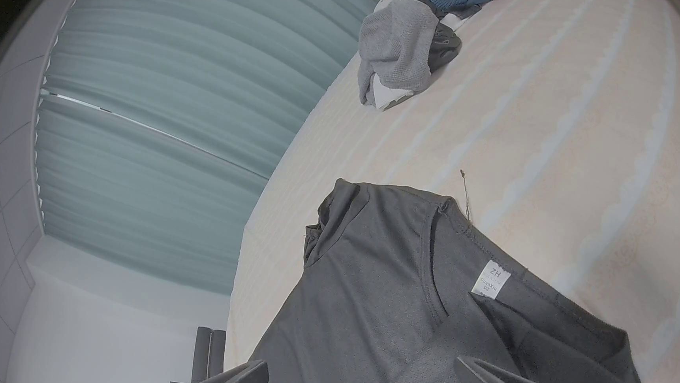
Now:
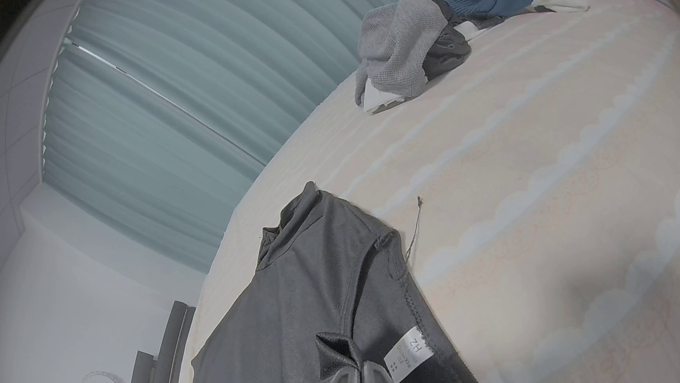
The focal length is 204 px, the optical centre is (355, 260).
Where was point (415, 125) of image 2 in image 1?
[434, 114]
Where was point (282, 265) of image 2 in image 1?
[336, 254]
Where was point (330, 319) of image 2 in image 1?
[409, 281]
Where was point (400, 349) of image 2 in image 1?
[484, 280]
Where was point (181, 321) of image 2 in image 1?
[207, 344]
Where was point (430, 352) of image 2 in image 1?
[508, 274]
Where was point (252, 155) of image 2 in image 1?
[252, 171]
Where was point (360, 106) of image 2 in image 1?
[366, 104]
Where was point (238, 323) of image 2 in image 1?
[295, 320]
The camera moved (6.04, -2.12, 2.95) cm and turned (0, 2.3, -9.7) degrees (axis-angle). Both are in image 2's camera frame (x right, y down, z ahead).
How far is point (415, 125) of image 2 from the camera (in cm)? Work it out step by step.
In image 1: (434, 114)
Lens distortion: too large to triangulate
Depth ≈ 20.6 cm
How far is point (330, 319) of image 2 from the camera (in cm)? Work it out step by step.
In image 1: (409, 281)
Lens distortion: small
With the camera's turn undone = (409, 281) rotated by (0, -2.3, 9.7) degrees = (396, 289)
Parallax in x = 396 - 330 = 66 px
Pixels from centre = 396 - 355 = 41 px
Depth = (focal length × move right - pixels from centre × move ahead) / parallax = (204 × 6.04 - 41 × 2.95) / 66 = (1232.16 - 120.95) / 66 = 1111.21 / 66 = 16.8 cm
